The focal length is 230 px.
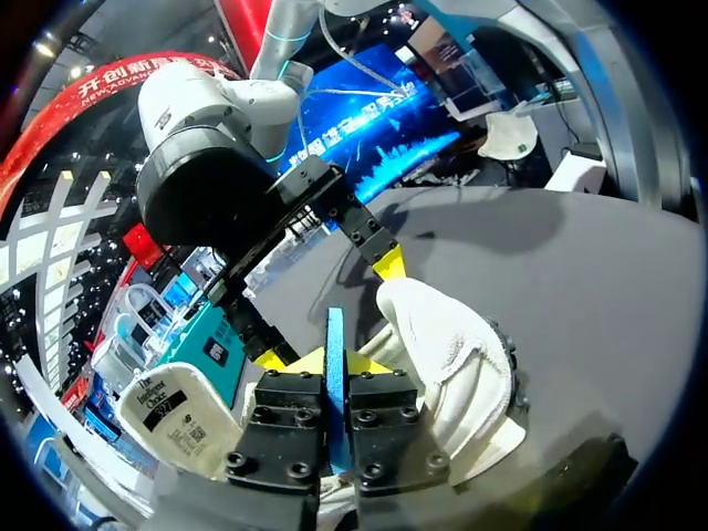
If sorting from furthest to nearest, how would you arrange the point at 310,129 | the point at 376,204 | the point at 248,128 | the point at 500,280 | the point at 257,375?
the point at 310,129 > the point at 376,204 > the point at 257,375 > the point at 500,280 > the point at 248,128

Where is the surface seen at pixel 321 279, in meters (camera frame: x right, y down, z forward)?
(-0.059, 0.035, 0.557)

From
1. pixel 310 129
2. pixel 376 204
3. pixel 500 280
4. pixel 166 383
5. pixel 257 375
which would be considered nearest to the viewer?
pixel 166 383

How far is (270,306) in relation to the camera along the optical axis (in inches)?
26.05

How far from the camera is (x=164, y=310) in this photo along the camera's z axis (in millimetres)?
4575

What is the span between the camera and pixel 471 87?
267.1 centimetres

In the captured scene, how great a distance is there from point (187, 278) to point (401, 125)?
5.951 metres

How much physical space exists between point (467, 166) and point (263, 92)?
9.836 feet

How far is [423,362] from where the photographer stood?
8.1cm

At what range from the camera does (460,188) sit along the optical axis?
42.3cm

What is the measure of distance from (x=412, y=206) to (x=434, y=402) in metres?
0.513

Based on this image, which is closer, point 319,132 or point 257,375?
point 257,375

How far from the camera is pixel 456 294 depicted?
230mm

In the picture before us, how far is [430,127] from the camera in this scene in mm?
2009

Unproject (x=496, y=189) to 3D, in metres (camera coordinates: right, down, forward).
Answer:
(0.256, -0.128, 0.326)

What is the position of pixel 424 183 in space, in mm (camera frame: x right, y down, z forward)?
(1086, -1134, 2999)

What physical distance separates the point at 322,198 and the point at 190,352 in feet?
1.279

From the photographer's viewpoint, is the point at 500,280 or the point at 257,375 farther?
the point at 257,375

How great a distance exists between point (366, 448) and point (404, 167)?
2.366 m

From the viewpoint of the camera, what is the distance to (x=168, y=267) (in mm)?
5070

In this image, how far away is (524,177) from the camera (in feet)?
4.828

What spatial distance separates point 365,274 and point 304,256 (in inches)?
19.76

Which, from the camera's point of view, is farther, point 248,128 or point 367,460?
point 248,128
